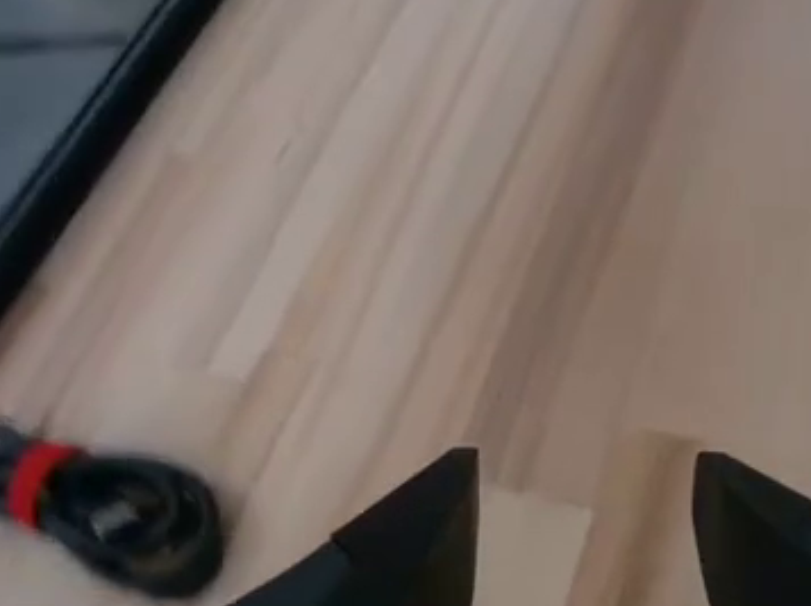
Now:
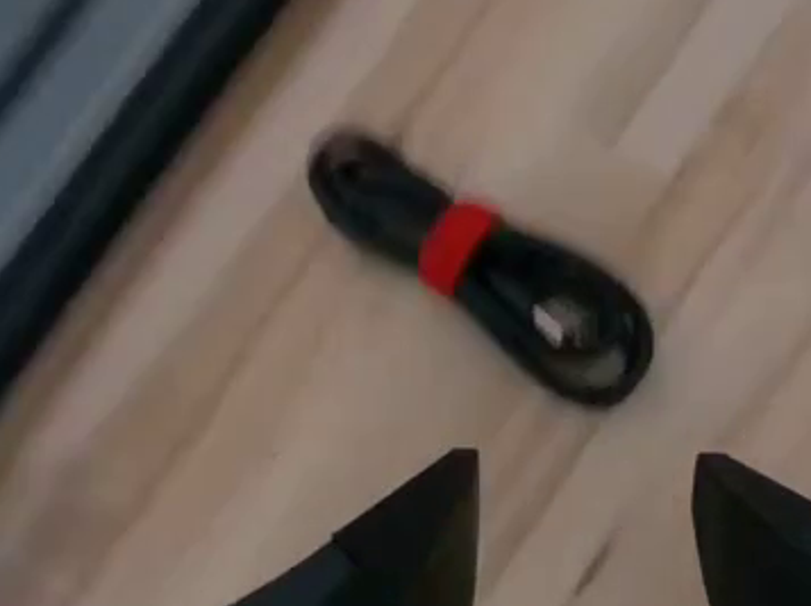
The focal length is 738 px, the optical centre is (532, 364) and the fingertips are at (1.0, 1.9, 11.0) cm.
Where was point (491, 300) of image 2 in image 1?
[64, 520]
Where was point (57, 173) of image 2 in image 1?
out of view
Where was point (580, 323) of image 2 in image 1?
[132, 516]
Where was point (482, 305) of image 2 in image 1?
[64, 531]
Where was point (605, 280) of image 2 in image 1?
[168, 475]
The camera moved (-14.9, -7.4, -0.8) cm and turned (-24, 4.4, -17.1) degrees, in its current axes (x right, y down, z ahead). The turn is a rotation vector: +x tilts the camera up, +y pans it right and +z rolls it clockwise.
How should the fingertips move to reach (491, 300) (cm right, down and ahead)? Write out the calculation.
Same point in image 1: (64, 520)
Lens distortion: small
Corrected for the turn = (64, 520) rotated by (24, -4.4, 17.1) degrees = (-21, 40)
Parallax in x = -21 - 491 = -512 px
Pixels from centre = -21 - 532 = -553 px
Depth = (focal length × move right - pixels from centre × move ahead) / parallax = (738 × (-14.9) - (-553) × (-0.8)) / (-512) = (-10996.2 - 442.4) / (-512) = -11438.6 / (-512) = 22.3 cm
Right of the camera = (x - centre x) × depth / focal length = (491 - 532) × 22.3 / 738 = -1.2 cm
Down from the camera = (y - centre y) × depth / focal length = (300 - 364) × 22.3 / 738 = -1.9 cm
From the fingertips = (right, down, depth) - fingertips = (-1.2, -1.9, 22.3) - (1.0, 1.9, 11.0) = (-2.2, -3.8, 11.3) cm
Between the fingers? no
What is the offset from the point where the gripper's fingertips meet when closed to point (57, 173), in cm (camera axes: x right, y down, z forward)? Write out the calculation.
Same point in image 1: out of view, so can't triangulate
Depth by eye ≈ 25.2 cm
Right of the camera ≈ -16.4 cm
Down from the camera ≈ -6.6 cm
From the fingertips = (right, down, depth) - fingertips = (-16.4, -6.6, 25.2) - (1.0, 1.9, 11.0) = (-17.4, -8.5, 14.2) cm
Between the fingers? no
